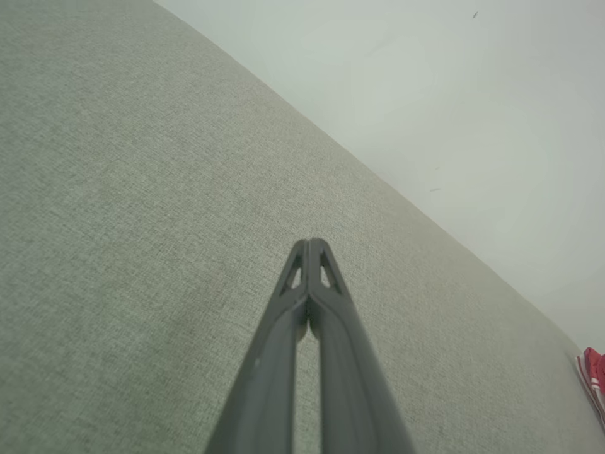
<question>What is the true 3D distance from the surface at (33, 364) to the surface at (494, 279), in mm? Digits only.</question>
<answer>549</answer>
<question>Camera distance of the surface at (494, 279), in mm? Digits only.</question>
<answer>473</answer>
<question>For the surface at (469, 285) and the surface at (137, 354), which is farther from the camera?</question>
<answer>surface at (469, 285)</answer>
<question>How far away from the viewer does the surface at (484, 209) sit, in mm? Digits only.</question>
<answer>621</answer>
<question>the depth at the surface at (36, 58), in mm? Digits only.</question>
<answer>199</answer>
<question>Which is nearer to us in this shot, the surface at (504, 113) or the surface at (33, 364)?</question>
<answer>surface at (33, 364)</answer>
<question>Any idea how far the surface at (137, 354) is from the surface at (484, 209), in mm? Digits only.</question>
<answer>672</answer>
